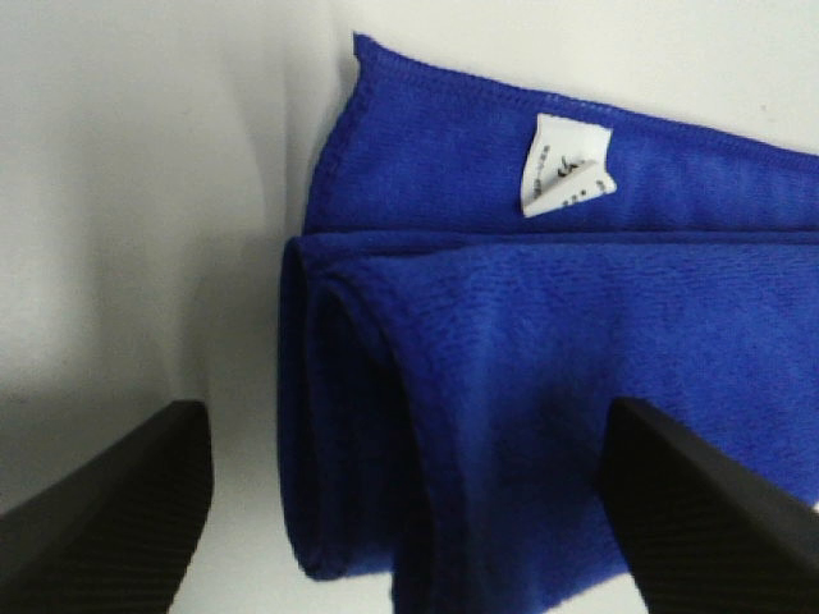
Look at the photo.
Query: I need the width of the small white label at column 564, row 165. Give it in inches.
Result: 0.8 inches
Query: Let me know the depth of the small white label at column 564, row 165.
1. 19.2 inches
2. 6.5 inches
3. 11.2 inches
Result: 2
